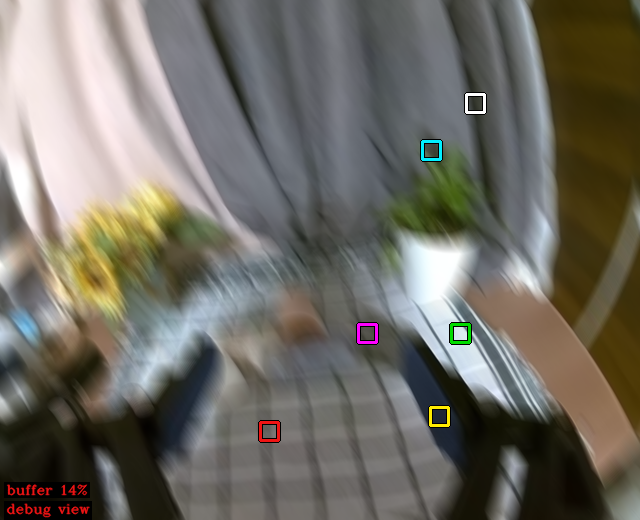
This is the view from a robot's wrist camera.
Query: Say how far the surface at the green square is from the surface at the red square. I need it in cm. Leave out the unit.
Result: 34.0
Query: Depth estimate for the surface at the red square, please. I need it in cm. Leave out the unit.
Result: 33.8
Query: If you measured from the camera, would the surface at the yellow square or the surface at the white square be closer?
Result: surface at the yellow square
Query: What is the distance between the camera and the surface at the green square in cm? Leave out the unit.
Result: 43.7
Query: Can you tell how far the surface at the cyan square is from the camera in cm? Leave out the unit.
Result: 46.0
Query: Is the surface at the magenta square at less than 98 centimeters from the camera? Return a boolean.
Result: true
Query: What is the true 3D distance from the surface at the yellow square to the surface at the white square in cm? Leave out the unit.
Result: 48.9
